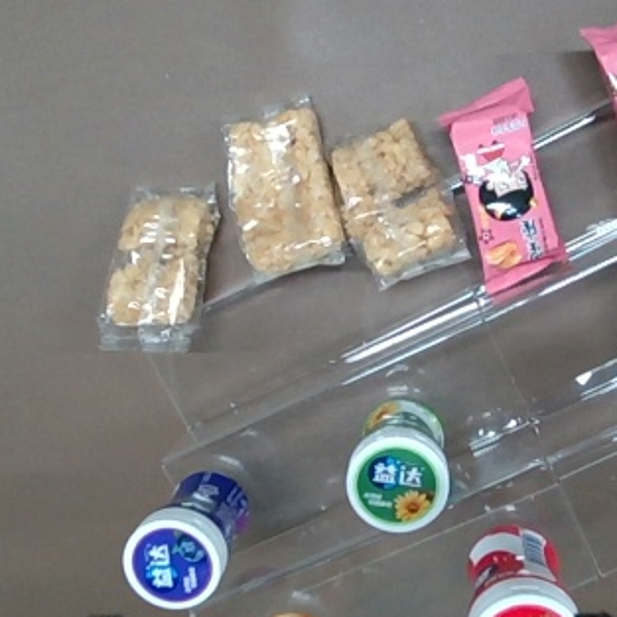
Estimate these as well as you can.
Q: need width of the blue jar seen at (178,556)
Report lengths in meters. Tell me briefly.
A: Around 0.050 metres across.
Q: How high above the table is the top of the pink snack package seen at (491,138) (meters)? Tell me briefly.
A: Its top is 0.067 metres up.
